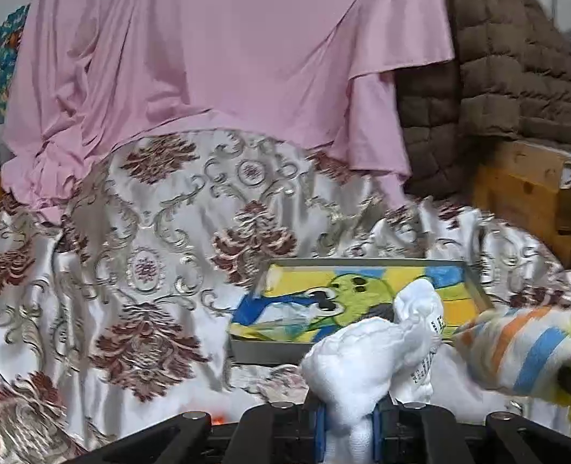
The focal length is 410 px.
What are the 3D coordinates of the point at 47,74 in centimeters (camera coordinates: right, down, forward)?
(-70.7, -48.0, 97.6)

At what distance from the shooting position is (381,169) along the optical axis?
90.2cm

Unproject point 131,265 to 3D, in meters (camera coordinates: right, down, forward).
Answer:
(-0.254, 0.047, 0.631)

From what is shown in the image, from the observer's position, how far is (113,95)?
1.03 m

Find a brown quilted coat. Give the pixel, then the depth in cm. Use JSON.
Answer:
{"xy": [501, 59], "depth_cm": 71.9}

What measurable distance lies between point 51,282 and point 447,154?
0.82m

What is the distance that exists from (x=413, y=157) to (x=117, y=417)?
804mm

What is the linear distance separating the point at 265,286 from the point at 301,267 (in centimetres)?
7.9

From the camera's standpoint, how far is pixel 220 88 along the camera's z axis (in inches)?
42.36

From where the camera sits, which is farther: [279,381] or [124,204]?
[124,204]

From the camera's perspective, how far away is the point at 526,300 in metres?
0.51

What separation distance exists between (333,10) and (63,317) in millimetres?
1087

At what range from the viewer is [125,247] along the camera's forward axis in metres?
0.65

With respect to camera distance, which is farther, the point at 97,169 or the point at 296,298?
the point at 97,169

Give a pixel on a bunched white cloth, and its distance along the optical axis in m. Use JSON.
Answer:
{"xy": [371, 352], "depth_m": 0.121}

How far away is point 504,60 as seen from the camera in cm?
71.7

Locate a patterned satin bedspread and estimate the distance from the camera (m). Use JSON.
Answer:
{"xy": [138, 265], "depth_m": 0.633}

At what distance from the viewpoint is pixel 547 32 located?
829 mm

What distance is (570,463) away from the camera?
0.193ft

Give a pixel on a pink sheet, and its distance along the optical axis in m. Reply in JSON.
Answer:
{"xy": [236, 38], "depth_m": 1.068}

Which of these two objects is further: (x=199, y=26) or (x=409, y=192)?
(x=199, y=26)
